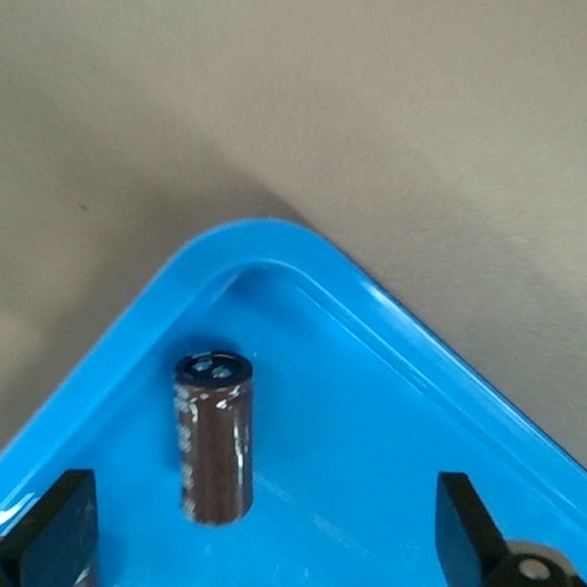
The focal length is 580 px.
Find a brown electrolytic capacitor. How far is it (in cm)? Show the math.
Location: (215, 437)
Endpoints: (213, 352), (213, 525)
Size in pixels = 525 - 352 = 173 px
True size ≈ 6.5 cm
Depth = focal length × true size / size in pixels = 580 × 6.5 / 173 = 21.8 cm
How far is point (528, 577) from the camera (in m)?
0.10
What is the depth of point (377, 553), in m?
0.26
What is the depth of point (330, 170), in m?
0.21
